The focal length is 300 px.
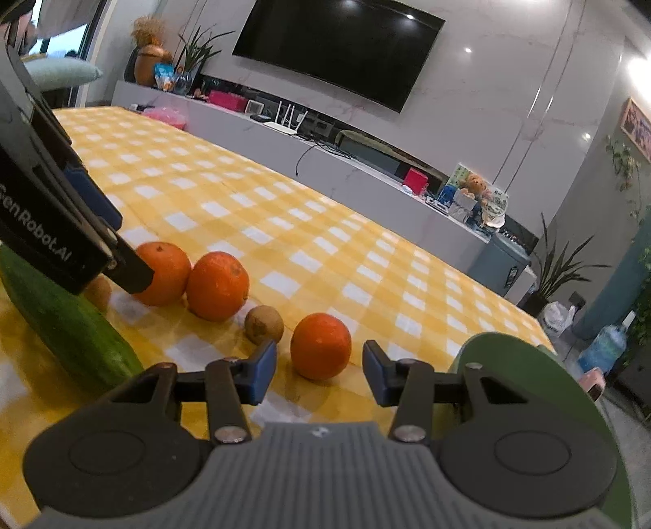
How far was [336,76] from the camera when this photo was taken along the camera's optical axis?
5.092ft

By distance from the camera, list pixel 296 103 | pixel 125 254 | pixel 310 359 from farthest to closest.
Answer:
1. pixel 296 103
2. pixel 310 359
3. pixel 125 254

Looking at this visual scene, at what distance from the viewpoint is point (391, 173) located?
1.814 meters

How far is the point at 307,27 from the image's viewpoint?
1.442 metres

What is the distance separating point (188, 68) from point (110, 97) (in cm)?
99.8

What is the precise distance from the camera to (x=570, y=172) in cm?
140.4

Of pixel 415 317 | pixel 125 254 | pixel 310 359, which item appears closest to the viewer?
pixel 125 254

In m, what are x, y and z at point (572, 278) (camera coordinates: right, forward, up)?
(1.504, 1.378, -0.020)

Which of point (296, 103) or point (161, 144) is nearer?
point (161, 144)

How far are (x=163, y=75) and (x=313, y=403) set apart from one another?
2495mm

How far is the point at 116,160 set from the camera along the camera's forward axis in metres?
0.337

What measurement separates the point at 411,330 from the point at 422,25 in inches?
73.04

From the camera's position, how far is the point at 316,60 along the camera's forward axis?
1.536m

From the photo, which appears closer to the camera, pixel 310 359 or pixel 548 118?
pixel 310 359

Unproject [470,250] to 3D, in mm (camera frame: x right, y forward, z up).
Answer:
(832, 1575, 137)

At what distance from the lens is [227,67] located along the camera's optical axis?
1.778m

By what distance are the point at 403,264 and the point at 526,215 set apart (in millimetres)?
1741

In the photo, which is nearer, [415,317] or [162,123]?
[415,317]

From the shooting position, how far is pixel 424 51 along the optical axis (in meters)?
1.333

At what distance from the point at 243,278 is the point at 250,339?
0.042 m

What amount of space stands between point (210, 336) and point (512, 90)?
2.043 meters

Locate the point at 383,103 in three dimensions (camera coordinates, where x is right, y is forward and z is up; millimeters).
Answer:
(353, 1549, 997)

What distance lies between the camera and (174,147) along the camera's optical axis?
0.461m
